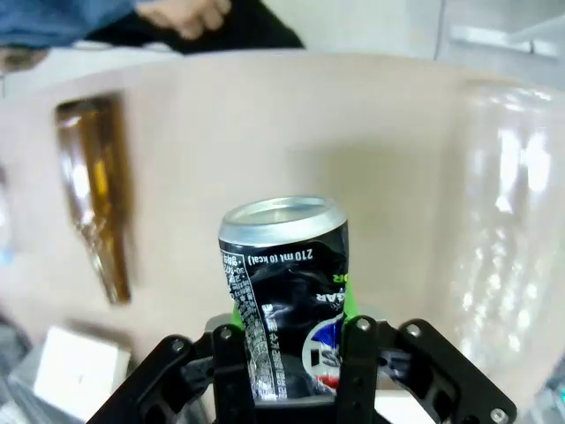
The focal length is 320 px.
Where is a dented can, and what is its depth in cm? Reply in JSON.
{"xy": [287, 283], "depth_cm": 10.5}
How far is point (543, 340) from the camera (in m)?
0.24
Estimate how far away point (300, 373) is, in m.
0.11
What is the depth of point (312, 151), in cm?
23.1
